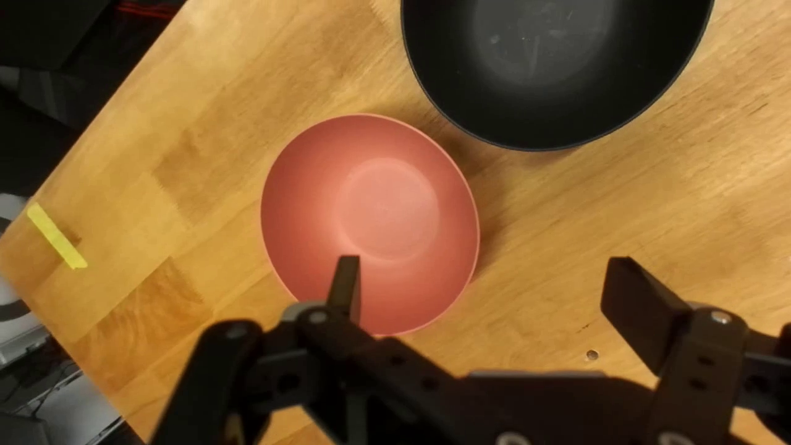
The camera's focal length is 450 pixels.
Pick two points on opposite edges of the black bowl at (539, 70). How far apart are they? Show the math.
Actual size ≈ 15.1 cm
Opposite edges: (416, 75), (677, 75)
Size in pixels = 677 - 416 = 261 px
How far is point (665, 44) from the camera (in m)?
0.270
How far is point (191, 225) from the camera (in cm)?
45.6
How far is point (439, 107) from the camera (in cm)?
29.6
